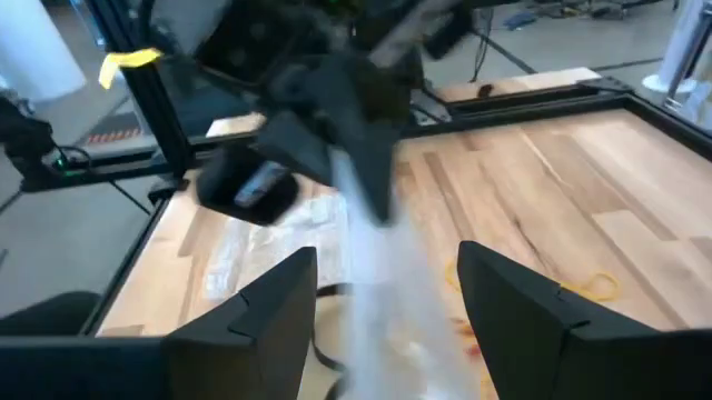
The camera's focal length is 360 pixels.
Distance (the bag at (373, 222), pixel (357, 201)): 1.2 cm
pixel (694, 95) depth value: 124.4 cm
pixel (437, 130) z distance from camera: 58.2 cm
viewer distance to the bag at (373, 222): 15.9 cm
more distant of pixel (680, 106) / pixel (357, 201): pixel (680, 106)
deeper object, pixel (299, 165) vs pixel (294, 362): pixel (299, 165)
